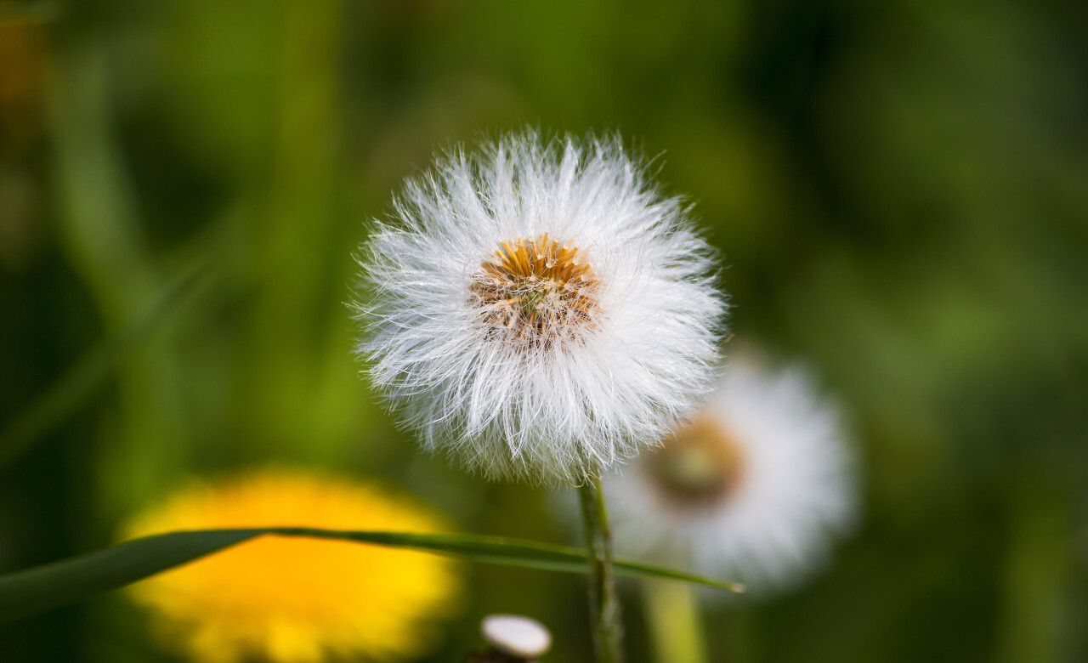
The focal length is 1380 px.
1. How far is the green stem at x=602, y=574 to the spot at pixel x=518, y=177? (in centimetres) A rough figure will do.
5 cm
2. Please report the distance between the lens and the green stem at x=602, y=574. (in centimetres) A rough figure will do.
13 cm
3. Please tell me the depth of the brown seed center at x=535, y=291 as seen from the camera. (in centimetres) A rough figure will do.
15 cm
